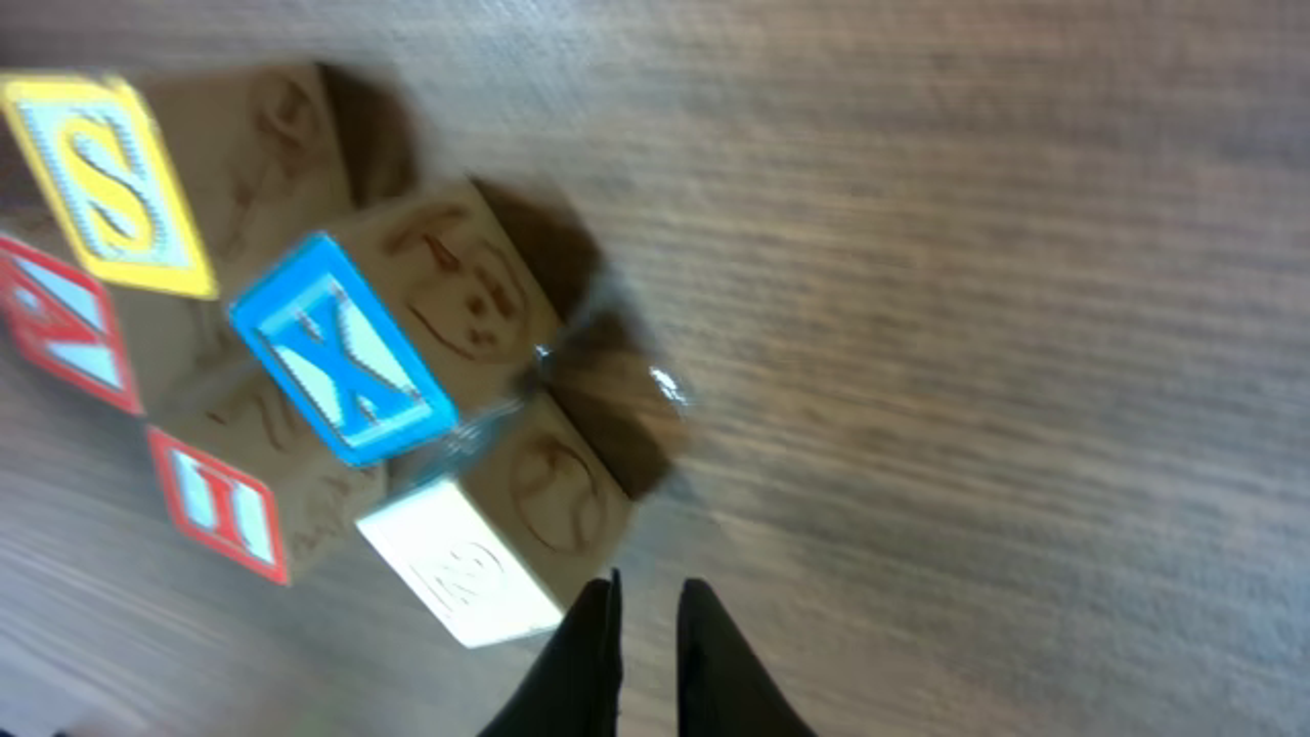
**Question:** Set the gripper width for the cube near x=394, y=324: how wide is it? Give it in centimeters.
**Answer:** Approx. 4.0cm.

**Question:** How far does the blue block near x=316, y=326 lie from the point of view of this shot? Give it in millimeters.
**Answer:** Approx. 91mm.

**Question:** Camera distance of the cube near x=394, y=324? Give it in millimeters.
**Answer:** Approx. 85mm.

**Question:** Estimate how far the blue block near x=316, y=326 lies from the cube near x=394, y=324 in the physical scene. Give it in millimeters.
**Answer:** Approx. 14mm.

